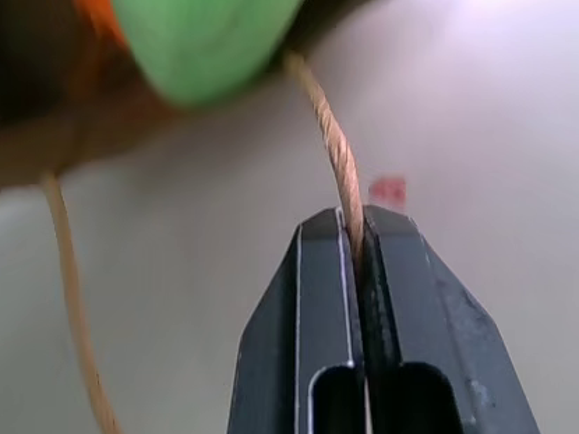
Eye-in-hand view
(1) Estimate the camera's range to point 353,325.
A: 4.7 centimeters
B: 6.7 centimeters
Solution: B: 6.7 centimeters
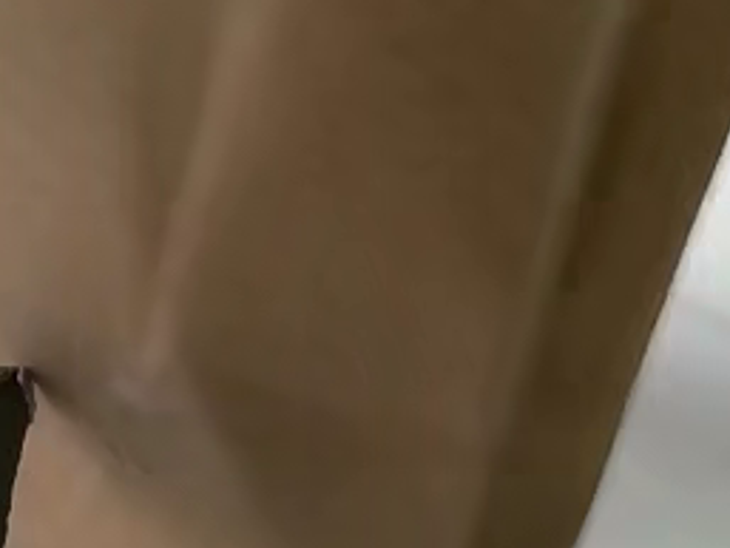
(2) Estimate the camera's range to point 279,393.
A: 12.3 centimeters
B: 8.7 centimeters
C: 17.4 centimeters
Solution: B: 8.7 centimeters
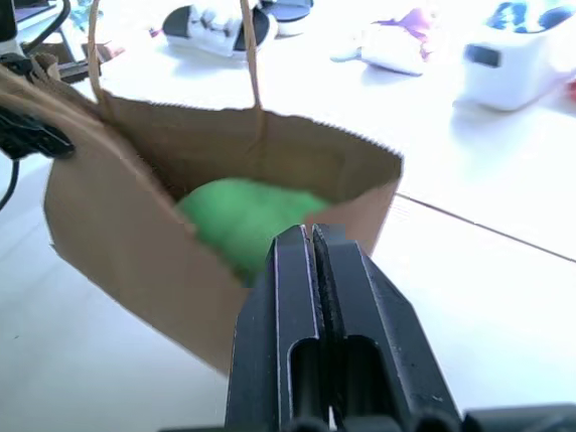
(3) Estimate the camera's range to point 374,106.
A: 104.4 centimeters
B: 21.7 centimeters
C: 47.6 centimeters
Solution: C: 47.6 centimeters
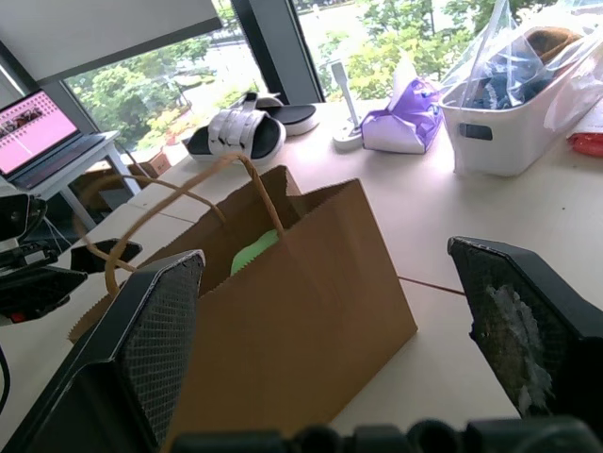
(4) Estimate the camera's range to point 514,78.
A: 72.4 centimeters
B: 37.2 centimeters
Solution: B: 37.2 centimeters
